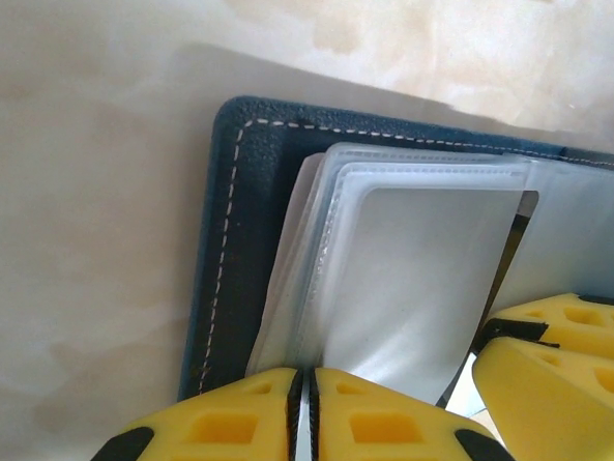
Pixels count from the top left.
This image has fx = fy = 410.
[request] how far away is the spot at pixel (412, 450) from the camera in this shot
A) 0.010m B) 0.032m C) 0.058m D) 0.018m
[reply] C
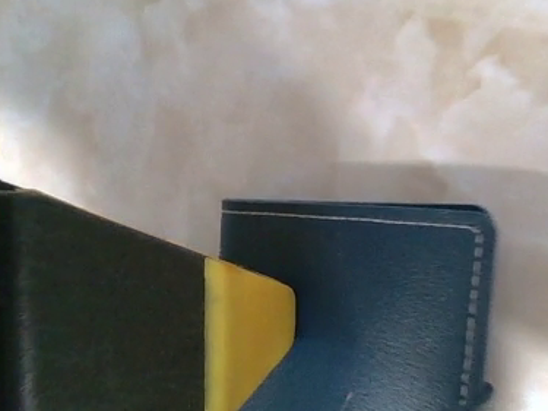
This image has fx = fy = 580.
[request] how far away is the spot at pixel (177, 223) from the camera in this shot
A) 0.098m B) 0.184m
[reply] B
